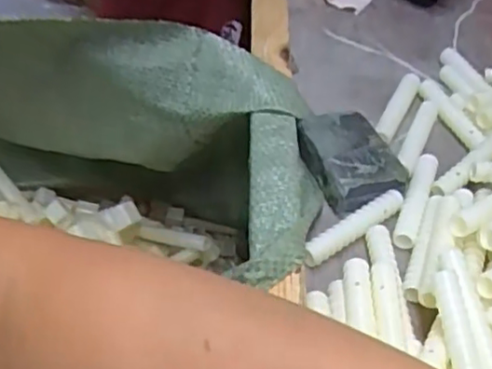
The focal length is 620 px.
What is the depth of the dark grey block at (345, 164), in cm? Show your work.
Edges: (310, 114), (362, 206)
Real span ≈ 7.0 cm
Span in pixels = √((362 - 310)² + (206 - 114)²) = 106 px
Depth = focal length · real span / span in pixels = 620 · 7.0 / 106 = 40.9 cm
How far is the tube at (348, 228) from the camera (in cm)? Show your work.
Edges: (306, 258), (402, 195)
Real span ≈ 7.0 cm
Span in pixels = √((402 - 306)² + (258 - 195)²) = 115 px
Depth = focal length · real span / span in pixels = 620 · 7.0 / 115 = 37.7 cm
